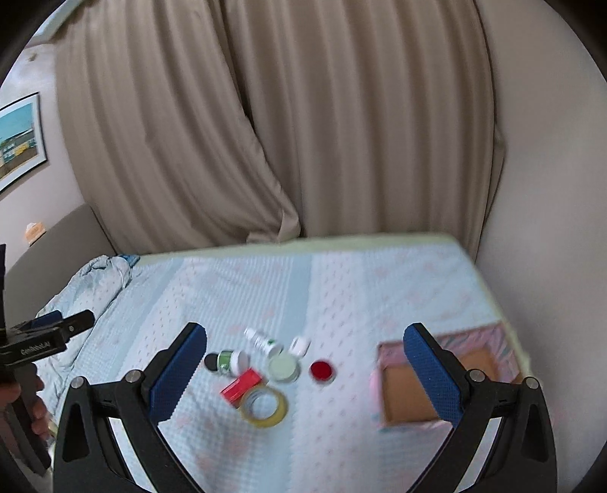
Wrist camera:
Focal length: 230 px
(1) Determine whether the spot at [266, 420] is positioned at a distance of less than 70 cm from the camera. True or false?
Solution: True.
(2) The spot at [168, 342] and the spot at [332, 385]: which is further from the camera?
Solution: The spot at [168, 342].
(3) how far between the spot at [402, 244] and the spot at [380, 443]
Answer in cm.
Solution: Approximately 62.8 cm.
